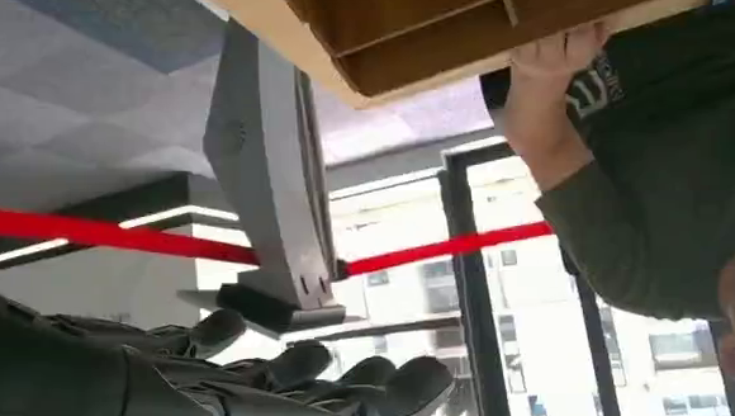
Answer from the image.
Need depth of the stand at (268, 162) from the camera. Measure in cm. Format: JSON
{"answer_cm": 135.4}
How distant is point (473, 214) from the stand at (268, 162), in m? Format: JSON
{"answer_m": 2.259}
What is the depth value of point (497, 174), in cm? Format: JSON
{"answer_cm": 341.2}
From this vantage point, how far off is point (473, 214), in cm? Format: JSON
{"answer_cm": 342.8}
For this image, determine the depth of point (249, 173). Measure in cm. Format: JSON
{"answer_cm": 136.2}
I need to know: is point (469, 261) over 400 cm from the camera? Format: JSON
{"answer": false}
